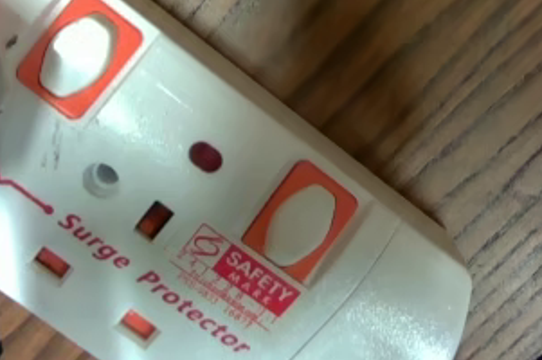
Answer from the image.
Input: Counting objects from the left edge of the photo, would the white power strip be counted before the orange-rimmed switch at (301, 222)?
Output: yes
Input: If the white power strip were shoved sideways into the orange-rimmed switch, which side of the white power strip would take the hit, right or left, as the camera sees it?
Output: right
